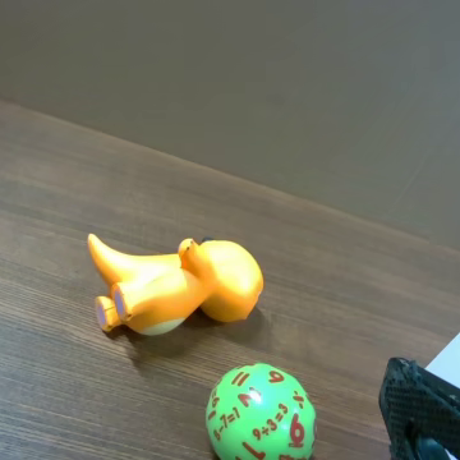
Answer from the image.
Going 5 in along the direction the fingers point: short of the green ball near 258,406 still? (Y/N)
N

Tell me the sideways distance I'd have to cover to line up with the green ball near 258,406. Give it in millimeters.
41 mm to the right.

